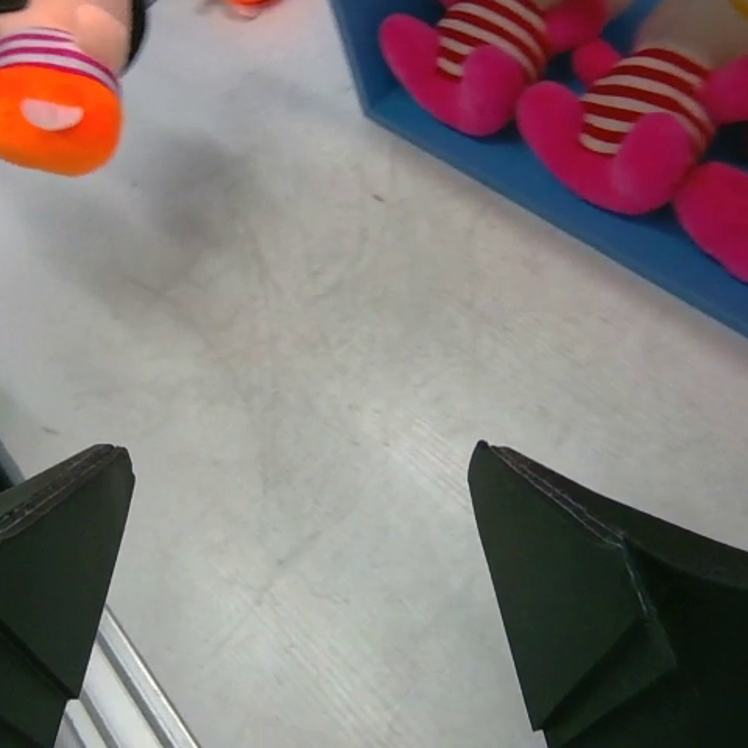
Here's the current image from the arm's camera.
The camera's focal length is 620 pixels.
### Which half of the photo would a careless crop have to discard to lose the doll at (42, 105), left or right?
left

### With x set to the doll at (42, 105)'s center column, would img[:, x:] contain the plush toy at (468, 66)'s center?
yes

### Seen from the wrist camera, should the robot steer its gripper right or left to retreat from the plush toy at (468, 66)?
left

